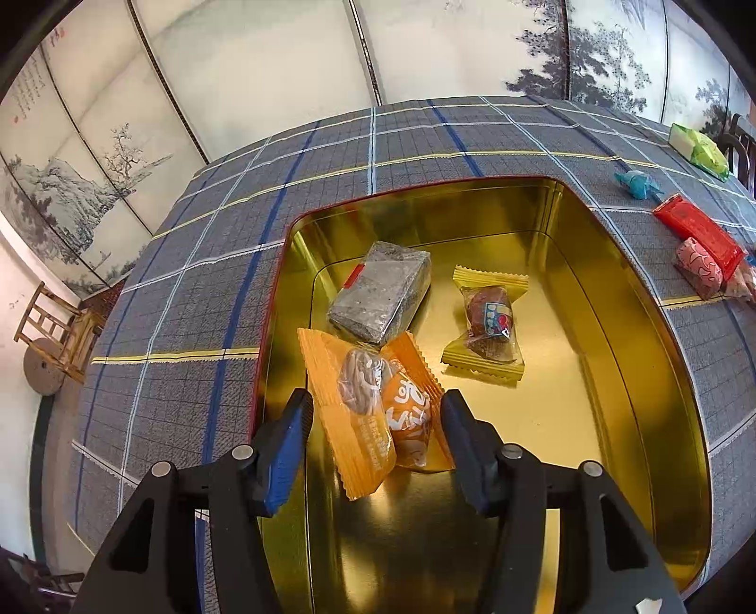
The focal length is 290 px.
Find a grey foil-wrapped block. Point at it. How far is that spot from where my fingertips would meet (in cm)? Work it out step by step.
Where the fingertips would meet: at (375, 397), depth ~ 13.1 cm
Grey foil-wrapped block: at (376, 303), depth ~ 14.4 cm
Forward = object depth - fingertip depth = 14.4 - 13.1 = 1.3 cm
Right of the fingertips ~ 0.1 cm
Down from the fingertips ~ -4.3 cm
Distance = sqrt(forward**2 + right**2 + down**2) = sqrt(1.3**2 + 0.1**2 + (-4.3)**2) = 4.5 cm
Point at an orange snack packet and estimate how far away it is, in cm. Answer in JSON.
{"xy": [413, 393], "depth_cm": 11.1}
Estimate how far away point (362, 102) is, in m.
0.55
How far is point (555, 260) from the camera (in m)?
0.17
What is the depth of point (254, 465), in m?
0.07
